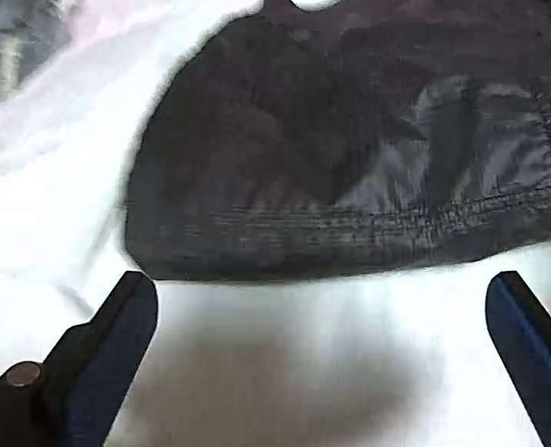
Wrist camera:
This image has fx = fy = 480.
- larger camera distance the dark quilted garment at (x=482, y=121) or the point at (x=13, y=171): the point at (x=13, y=171)
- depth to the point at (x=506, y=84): 0.213 m
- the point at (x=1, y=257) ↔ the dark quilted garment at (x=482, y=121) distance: 0.386 m
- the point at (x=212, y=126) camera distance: 0.279 m
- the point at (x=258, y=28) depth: 0.357 m
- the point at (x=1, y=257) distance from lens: 0.369 m
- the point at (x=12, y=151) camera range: 0.480 m
